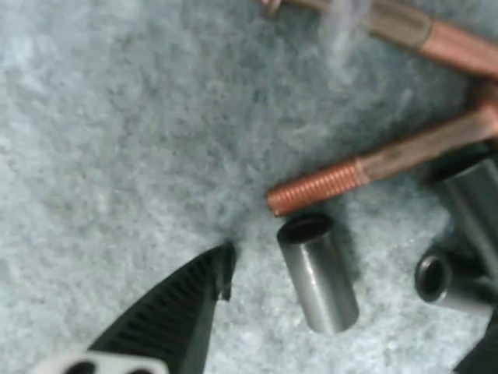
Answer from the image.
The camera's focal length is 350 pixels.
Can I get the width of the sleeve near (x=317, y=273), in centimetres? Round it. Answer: ~2 cm
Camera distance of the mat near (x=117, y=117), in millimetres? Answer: ~108 mm
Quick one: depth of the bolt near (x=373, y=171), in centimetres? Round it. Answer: ~10 cm
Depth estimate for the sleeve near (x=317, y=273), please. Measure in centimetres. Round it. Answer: ~11 cm
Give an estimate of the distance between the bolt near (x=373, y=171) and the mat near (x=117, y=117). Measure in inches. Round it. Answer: ~3 in
